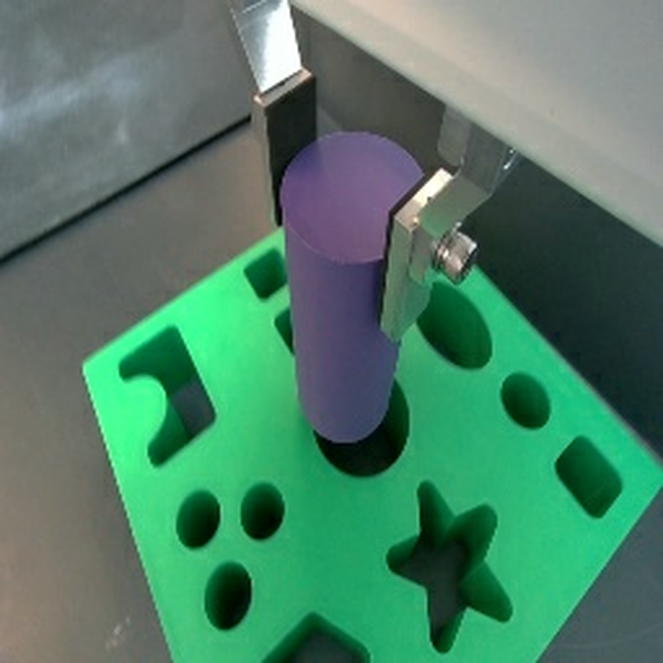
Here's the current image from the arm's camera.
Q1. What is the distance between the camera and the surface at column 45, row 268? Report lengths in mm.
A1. The camera is 343 millimetres from the surface at column 45, row 268.

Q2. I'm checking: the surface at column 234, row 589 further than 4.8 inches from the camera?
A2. yes

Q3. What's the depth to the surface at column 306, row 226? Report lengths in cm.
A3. It's 13.0 centimetres away.

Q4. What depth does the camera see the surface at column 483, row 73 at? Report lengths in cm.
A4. The depth is 7.0 centimetres.

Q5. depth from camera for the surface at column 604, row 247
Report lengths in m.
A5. 0.241 metres.

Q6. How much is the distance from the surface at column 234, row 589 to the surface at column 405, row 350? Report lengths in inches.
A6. They're about 5.3 inches apart.

